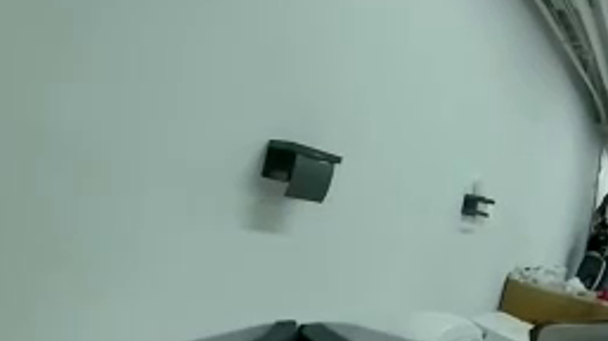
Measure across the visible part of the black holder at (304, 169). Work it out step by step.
Real span: about 18.1 cm
Edges: (263, 160), (330, 182)
Apparent span = sqrt((330 - 263)^2 + (182 - 160)^2) = 71 px
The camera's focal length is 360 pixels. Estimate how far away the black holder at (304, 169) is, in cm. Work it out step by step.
Distance = focal length * real span / apparent span = 360 * 18.1 / 71 = 91.8 cm
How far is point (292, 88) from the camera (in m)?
0.955
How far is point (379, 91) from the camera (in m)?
1.176
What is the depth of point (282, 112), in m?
0.942
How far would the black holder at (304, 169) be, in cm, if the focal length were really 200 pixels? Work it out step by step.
Distance = focal length * real span / apparent span = 200 * 18.1 / 71 = 51.0 cm
